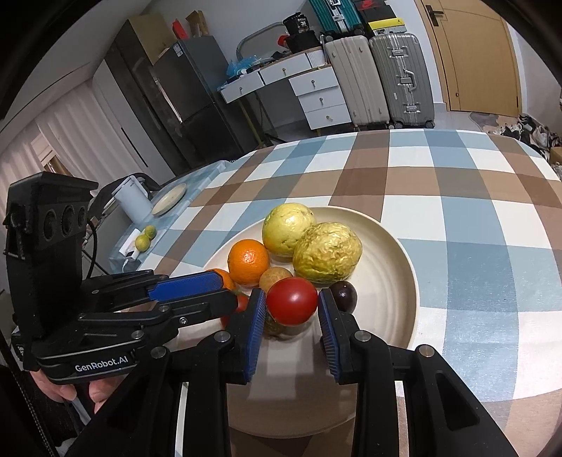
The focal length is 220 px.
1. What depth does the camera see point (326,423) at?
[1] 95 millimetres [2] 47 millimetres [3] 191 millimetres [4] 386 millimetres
1
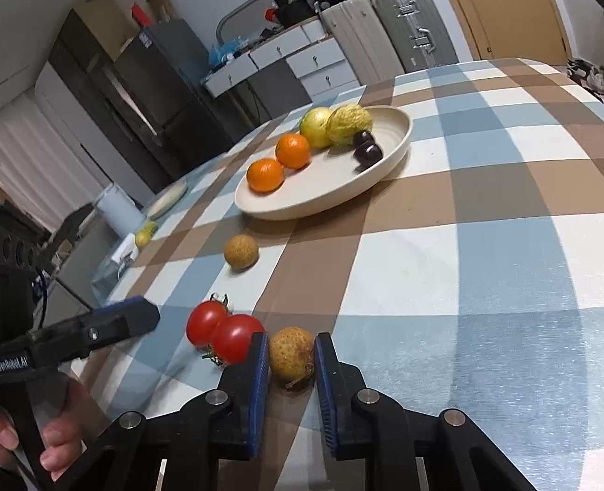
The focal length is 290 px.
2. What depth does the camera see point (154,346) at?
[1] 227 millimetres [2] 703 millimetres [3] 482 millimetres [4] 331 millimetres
1
